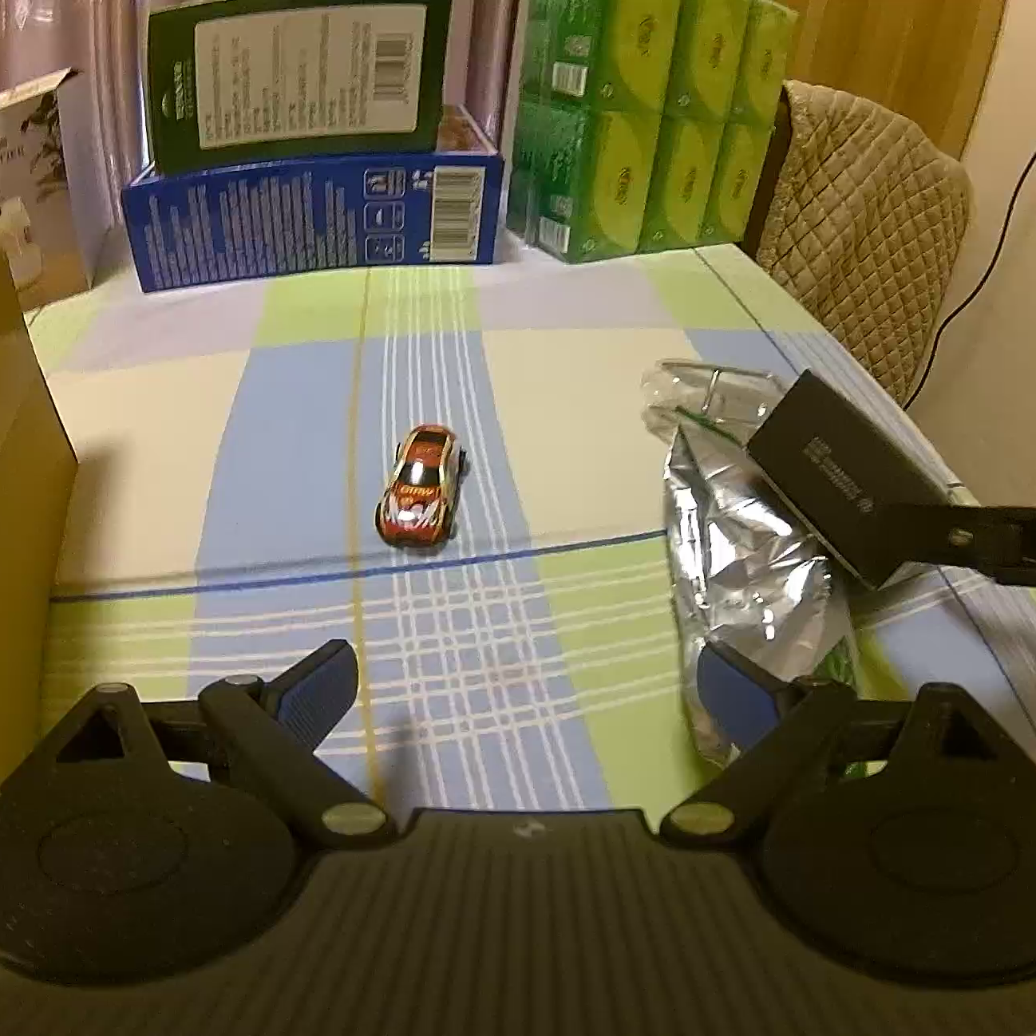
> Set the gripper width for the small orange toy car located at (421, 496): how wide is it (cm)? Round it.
Close to 3 cm.
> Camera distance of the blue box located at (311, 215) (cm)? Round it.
Roughly 37 cm.
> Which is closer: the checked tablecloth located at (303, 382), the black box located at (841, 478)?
The black box.
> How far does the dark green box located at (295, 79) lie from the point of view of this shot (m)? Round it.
Depth: 0.29 m.
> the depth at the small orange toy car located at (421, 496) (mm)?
Somewhere near 244 mm.
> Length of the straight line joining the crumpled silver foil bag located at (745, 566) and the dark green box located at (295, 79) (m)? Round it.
Best guess: 0.39 m.
